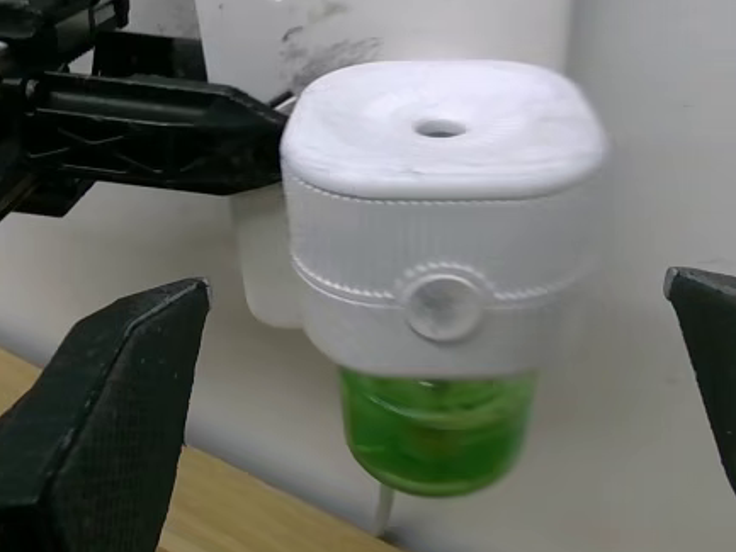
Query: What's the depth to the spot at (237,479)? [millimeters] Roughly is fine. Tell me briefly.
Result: 363 mm.
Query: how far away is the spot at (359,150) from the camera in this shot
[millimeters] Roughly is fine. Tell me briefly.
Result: Maybe 113 mm.
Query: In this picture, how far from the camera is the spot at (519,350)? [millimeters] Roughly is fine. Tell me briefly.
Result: The depth is 117 mm.
